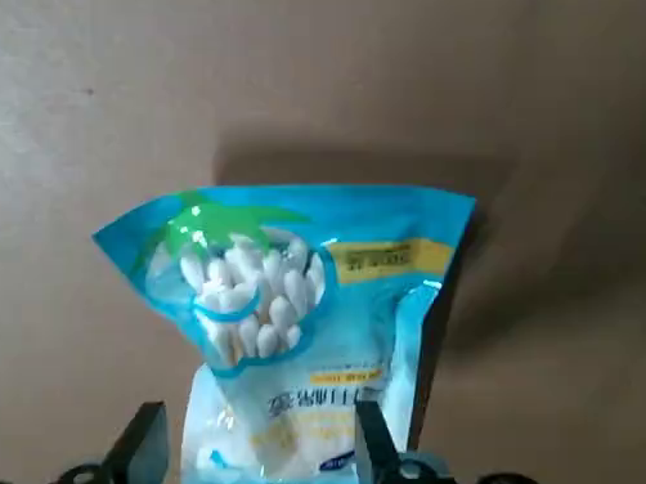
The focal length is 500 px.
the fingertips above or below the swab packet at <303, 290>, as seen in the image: below
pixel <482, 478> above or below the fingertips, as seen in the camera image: below
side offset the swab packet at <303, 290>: right 1.2cm
